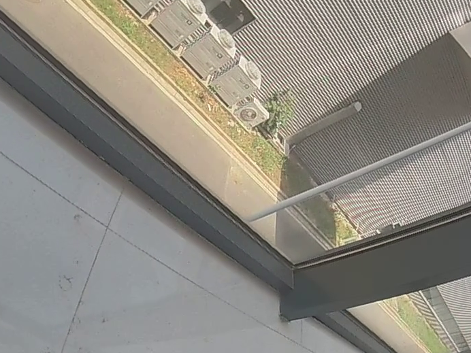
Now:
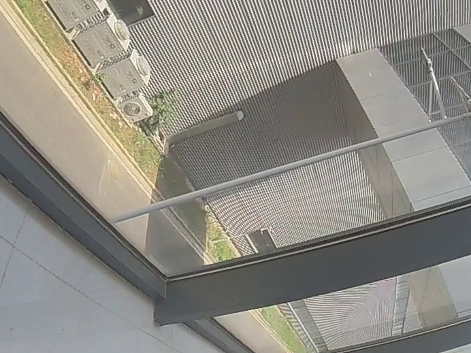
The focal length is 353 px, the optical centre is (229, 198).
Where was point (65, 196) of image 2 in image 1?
[166, 170]
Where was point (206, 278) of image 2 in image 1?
[329, 265]
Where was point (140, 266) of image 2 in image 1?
[262, 254]
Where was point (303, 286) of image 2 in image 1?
[455, 263]
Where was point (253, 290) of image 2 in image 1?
[394, 272]
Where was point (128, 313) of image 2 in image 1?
[251, 308]
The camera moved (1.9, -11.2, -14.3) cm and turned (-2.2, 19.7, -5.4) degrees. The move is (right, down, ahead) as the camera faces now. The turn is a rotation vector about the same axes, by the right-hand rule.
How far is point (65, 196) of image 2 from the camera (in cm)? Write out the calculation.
Same point in image 1: (166, 170)
Lens distortion: too large to triangulate
Depth by eye ~ 81.5 cm
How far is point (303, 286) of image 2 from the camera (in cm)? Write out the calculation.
Same point in image 1: (455, 263)
Lens distortion: too large to triangulate
Depth by eye ~ 110.2 cm
